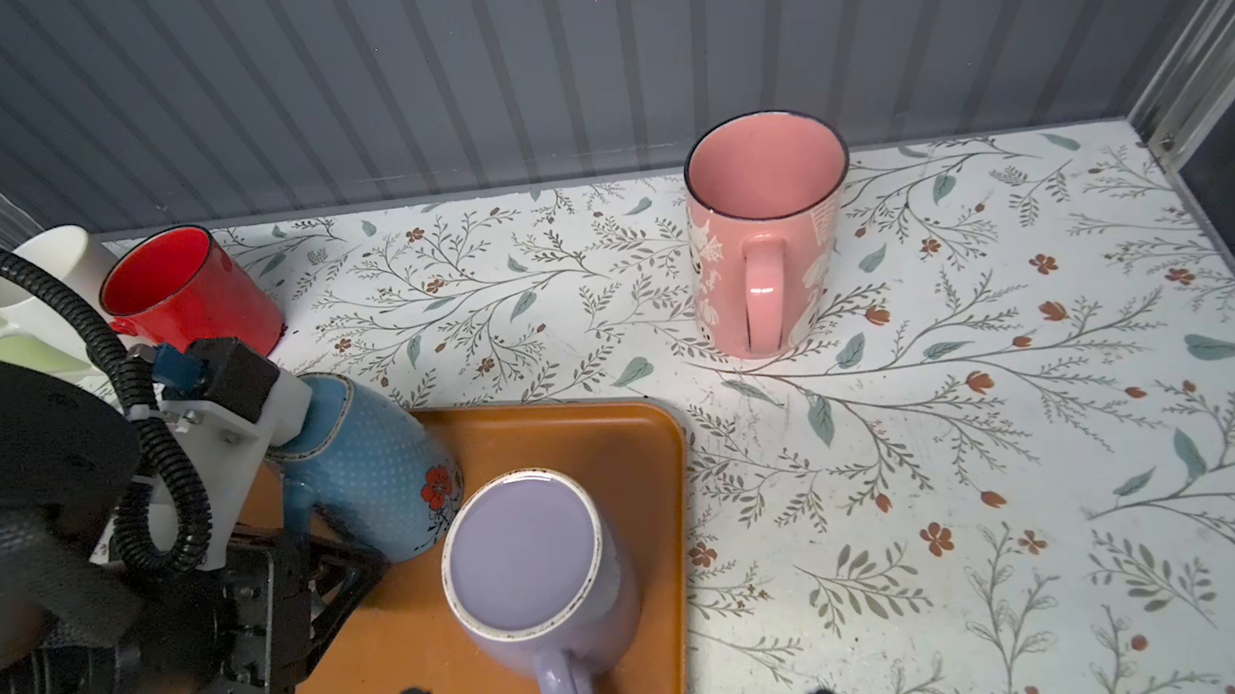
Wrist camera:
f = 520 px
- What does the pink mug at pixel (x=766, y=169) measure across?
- 7.8 centimeters
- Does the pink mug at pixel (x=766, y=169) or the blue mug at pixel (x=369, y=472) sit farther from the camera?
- The pink mug
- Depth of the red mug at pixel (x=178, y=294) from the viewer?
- 37.8 centimeters
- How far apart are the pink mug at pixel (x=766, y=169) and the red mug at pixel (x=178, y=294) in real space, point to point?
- 41.9 centimeters
